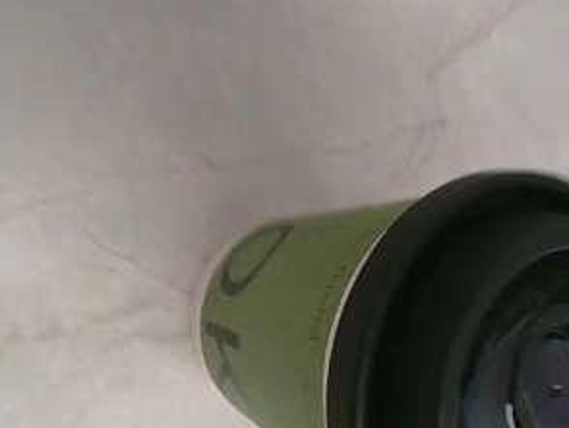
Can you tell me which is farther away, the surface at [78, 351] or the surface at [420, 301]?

The surface at [78, 351]

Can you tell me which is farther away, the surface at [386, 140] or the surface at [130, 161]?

The surface at [386, 140]

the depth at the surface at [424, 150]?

11.3 in

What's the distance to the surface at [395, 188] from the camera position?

11.0 in

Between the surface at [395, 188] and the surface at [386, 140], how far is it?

0.7 in

